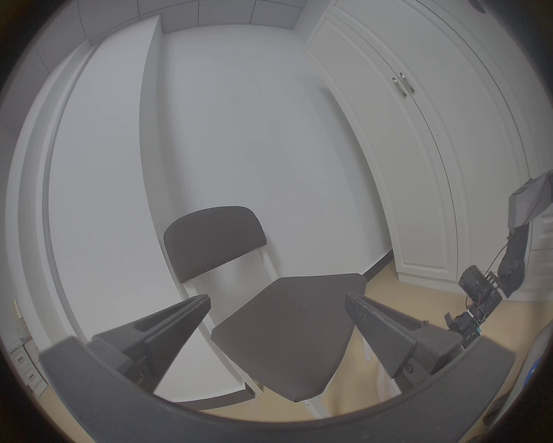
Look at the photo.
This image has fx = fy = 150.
The point at (295, 92) sits 35.3 inches from the camera.
The distance from the camera to the point at (237, 178) exceeds that to the point at (258, 301) by 10.8 inches.
The camera sees the point at (360, 222) at a depth of 38.3 inches.
The estimated depth of the point at (193, 321) from the camera is 2.7 inches.
The distance between the camera and the point at (164, 179) comes out to 22.9 inches.
A straight line from the point at (237, 178) to the point at (334, 328) would be 28.9 inches long.
